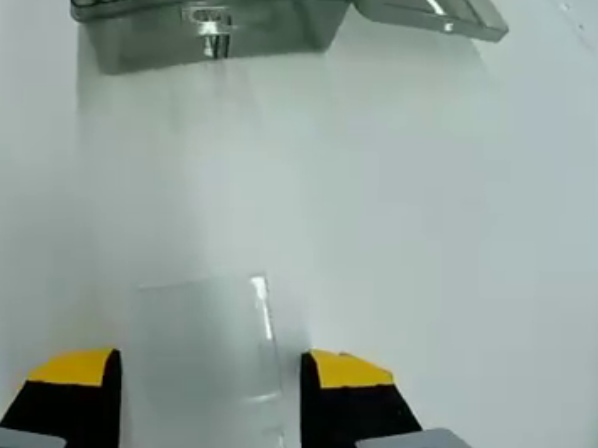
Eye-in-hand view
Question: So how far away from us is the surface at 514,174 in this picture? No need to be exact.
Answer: 18 cm, roughly.

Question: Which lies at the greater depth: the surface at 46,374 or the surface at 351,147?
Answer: The surface at 351,147 is the more distant one.

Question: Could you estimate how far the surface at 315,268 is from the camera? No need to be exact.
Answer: About 14 cm.

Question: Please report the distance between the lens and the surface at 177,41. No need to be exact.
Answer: The depth is 12 cm.

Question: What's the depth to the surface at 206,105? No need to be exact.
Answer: 14 cm or so.

